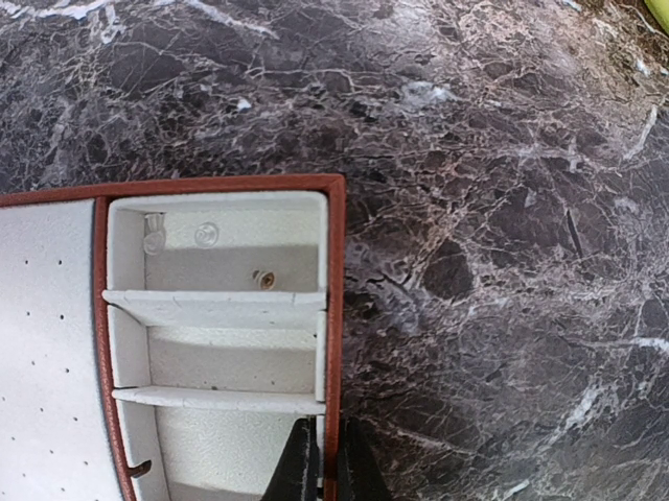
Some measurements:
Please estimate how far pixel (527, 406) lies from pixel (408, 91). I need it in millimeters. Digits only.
110

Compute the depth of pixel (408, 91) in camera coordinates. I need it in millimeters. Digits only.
101

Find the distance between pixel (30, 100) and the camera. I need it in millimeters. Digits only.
99

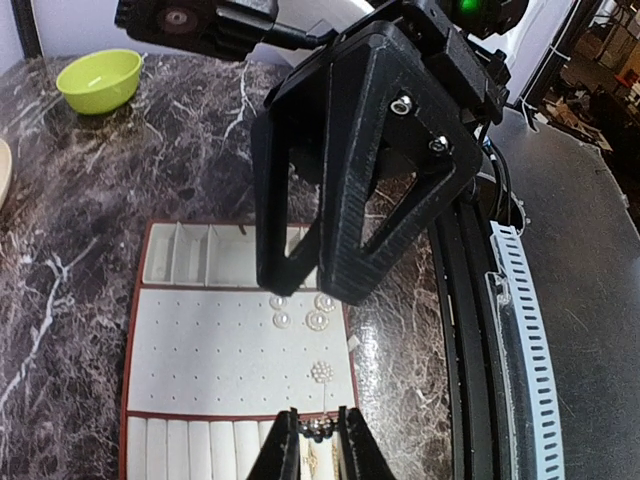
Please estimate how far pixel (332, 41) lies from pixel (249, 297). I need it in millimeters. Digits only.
174

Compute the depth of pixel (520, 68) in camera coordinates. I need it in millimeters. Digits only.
510

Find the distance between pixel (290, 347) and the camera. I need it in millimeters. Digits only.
222

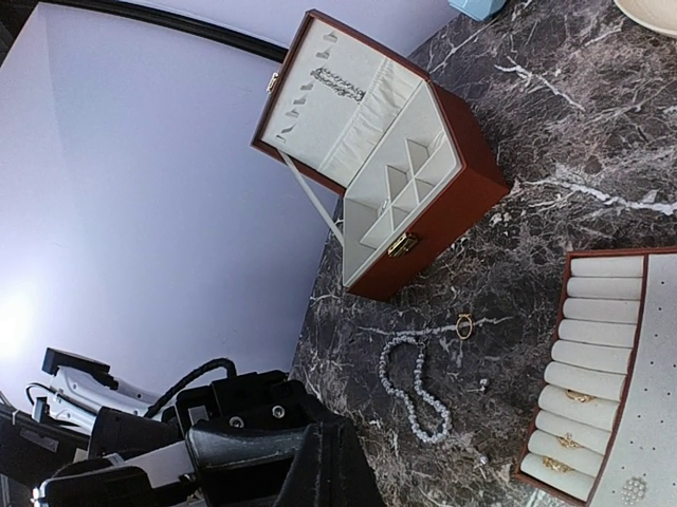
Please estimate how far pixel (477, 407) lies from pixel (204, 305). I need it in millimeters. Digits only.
627

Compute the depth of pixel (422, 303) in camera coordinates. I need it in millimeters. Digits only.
393

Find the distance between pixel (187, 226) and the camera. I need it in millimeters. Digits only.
742

